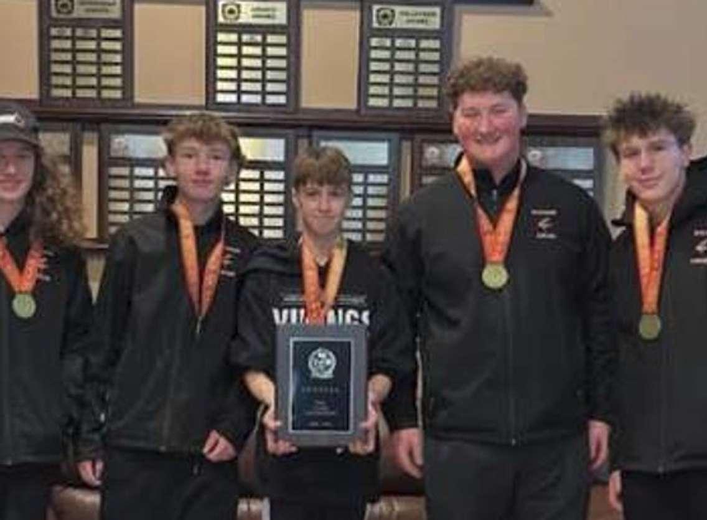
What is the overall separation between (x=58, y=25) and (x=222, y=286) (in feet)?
5.06

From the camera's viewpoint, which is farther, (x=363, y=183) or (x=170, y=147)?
(x=363, y=183)

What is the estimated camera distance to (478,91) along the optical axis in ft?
8.18

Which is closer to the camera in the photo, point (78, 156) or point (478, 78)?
point (478, 78)

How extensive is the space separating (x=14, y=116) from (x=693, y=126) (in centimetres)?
162

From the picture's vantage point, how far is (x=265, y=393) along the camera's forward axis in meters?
2.53

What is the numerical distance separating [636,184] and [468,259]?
17.0 inches

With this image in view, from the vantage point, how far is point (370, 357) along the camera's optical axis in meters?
2.58

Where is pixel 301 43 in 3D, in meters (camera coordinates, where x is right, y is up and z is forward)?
(-0.18, 0.76, 3.78)

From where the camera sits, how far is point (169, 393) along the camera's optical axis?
101 inches

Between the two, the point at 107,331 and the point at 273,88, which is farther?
the point at 273,88

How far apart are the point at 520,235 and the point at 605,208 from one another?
146cm

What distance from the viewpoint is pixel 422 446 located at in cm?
255

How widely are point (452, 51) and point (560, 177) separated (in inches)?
48.0

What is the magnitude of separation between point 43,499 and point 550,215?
4.46 feet

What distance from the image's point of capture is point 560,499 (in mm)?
2453

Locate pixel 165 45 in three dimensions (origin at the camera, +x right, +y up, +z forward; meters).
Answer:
(-0.66, 0.75, 3.77)

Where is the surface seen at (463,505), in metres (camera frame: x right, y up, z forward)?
(0.25, -0.56, 2.45)

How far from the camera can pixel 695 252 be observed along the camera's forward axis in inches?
96.8

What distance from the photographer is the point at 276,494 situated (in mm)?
2535

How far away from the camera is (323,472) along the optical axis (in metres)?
2.52
